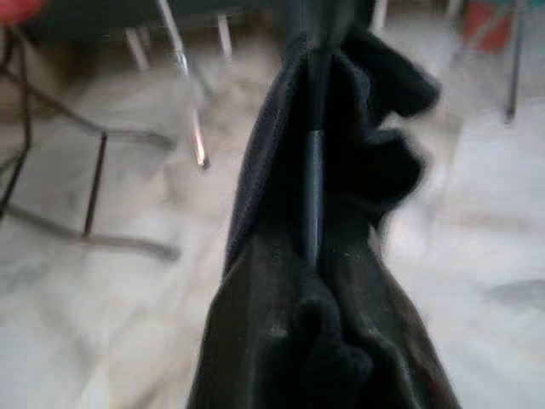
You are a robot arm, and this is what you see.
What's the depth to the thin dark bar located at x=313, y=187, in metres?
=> The camera is 0.078 metres from the thin dark bar located at x=313, y=187.
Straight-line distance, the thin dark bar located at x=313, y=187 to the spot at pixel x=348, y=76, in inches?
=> About 1.1 inches.
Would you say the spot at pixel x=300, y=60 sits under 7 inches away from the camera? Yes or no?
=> Yes.
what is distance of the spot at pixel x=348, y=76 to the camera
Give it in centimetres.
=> It's 8.2 centimetres away.
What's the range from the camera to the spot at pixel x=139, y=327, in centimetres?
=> Estimated at 81.4 centimetres.
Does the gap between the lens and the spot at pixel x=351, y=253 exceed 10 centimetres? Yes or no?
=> No.
